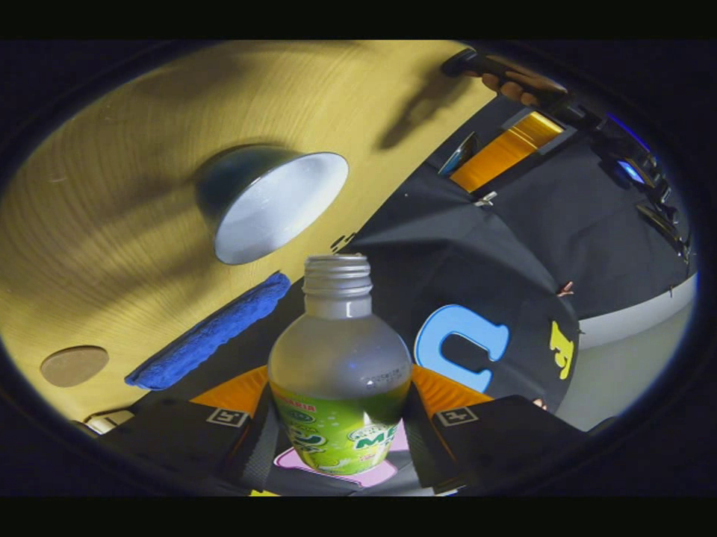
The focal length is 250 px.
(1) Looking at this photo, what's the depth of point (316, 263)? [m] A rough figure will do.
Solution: 0.09 m.
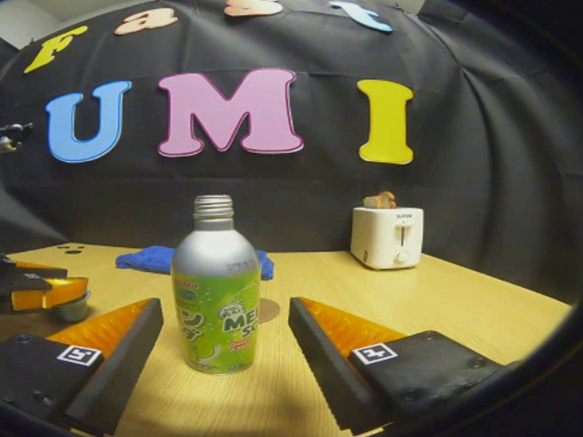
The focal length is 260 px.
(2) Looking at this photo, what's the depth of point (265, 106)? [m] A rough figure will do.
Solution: 0.58 m.
